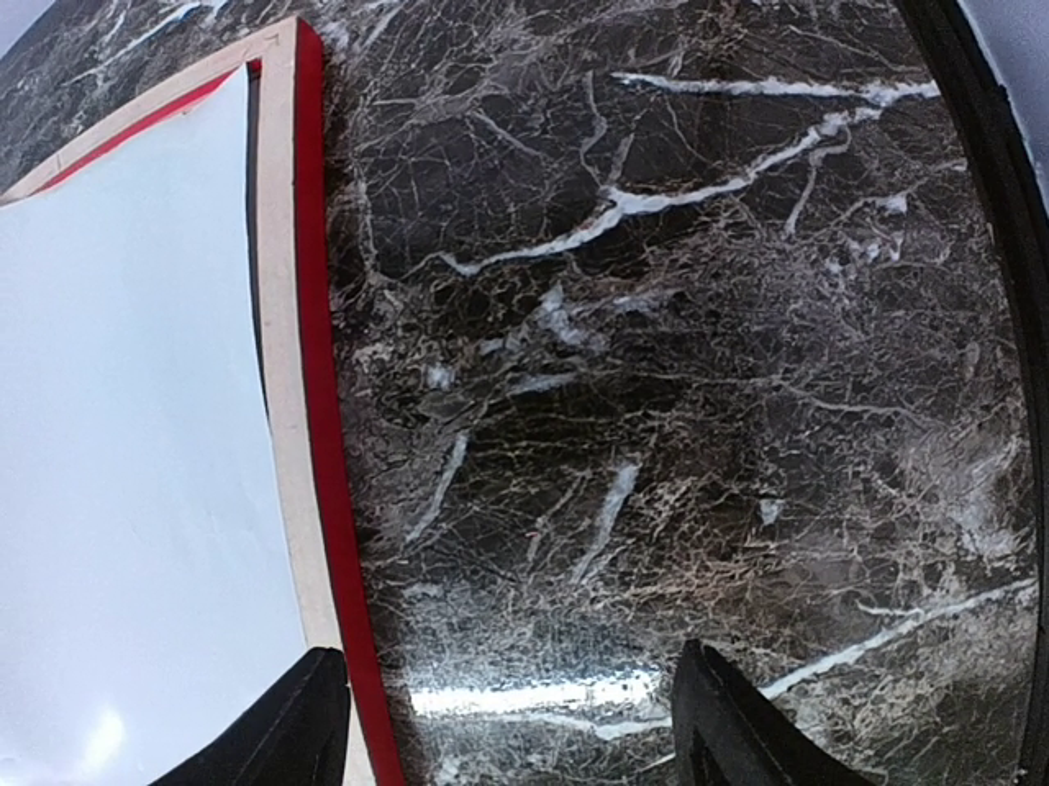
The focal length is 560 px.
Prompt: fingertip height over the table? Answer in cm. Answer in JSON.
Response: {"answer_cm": 7.8}

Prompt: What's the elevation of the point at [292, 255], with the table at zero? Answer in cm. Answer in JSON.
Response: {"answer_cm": 2.0}

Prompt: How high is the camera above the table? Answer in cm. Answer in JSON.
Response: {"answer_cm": 16.9}

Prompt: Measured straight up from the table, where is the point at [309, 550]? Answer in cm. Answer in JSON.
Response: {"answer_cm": 2.0}

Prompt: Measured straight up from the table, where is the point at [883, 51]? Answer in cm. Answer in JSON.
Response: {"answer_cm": 0.0}

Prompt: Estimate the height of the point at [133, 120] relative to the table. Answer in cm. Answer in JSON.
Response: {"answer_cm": 1.6}

